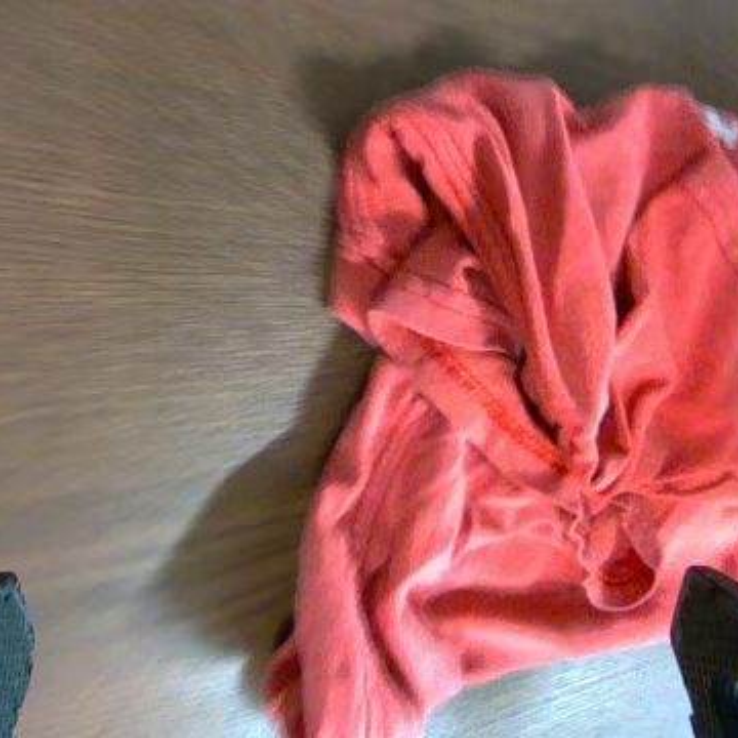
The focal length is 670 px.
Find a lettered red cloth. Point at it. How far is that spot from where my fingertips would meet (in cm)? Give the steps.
Where the fingertips would meet: pixel (348, 606), depth ~ 9.5 cm
Lettered red cloth: pixel (663, 331), depth ~ 22.2 cm
Ahead = object depth - fingertip depth = 22.2 - 9.5 = 12.7 cm
Right of the fingertips ~ 10.4 cm
Down from the fingertips ~ -4.7 cm
Distance = sqrt(ahead**2 + right**2 + down**2) = sqrt(12.7**2 + 10.4**2 + (-4.7)**2) = 17.1 cm
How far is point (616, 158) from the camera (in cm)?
21.3
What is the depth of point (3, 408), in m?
0.154
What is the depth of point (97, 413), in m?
0.165
